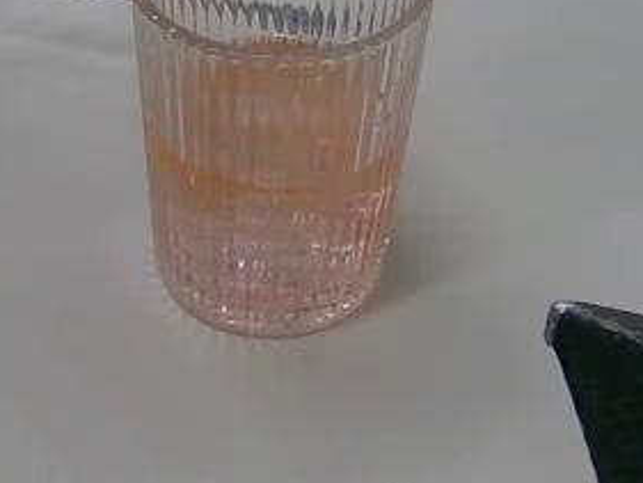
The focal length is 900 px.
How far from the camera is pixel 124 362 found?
239 mm

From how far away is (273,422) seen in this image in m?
0.231

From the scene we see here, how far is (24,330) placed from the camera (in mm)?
242

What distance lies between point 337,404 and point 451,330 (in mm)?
41

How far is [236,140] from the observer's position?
205 millimetres

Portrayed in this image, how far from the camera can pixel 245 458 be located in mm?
223

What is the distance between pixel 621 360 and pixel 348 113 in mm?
118

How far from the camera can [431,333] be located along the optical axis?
10.07 inches

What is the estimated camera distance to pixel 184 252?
0.799ft

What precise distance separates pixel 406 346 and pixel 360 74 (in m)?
0.086

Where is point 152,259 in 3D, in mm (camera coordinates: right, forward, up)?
(-50, 265, -5)

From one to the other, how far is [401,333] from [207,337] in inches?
2.11

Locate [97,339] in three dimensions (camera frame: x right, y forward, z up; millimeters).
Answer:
(-62, 243, -27)

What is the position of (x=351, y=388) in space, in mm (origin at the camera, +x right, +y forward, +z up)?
(7, 241, -39)

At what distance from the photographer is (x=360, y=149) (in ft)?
0.705

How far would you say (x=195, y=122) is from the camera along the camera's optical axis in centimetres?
20.6

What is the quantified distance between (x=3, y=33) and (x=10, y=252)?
115 millimetres

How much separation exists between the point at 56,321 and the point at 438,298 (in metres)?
0.108
